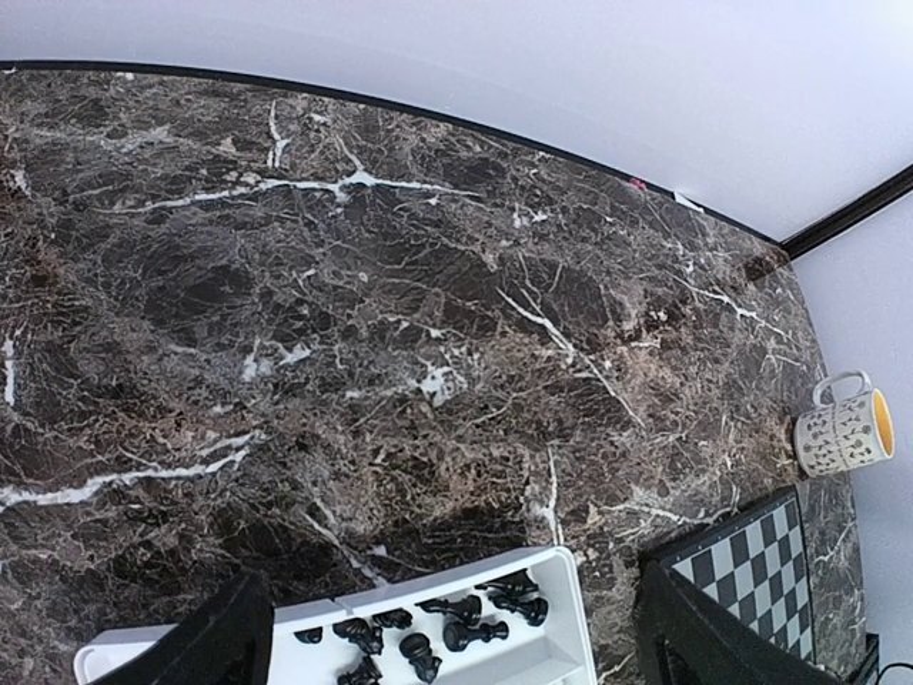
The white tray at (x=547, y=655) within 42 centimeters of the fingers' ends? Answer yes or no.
yes
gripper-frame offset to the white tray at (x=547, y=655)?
right by 6.4 centimeters, then down by 20.7 centimeters, then forward by 10.2 centimeters
